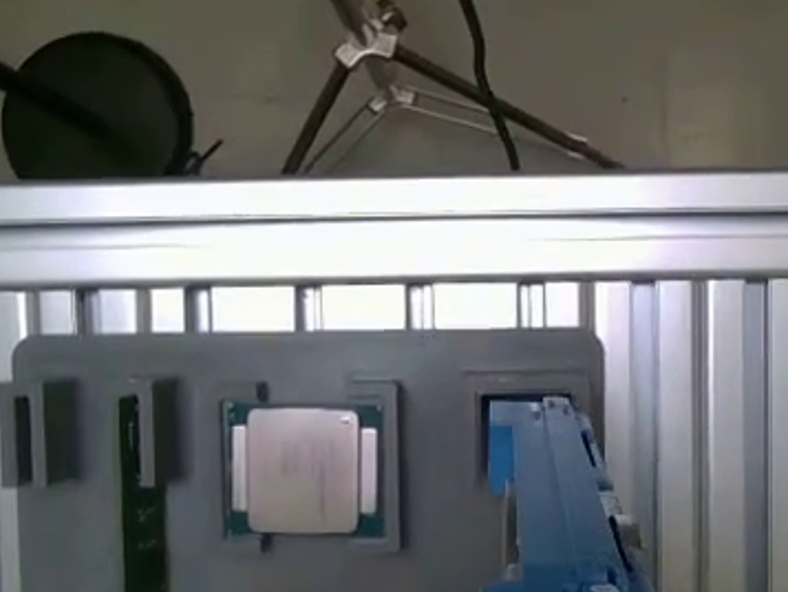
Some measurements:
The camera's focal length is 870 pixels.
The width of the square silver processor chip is 38 mm.
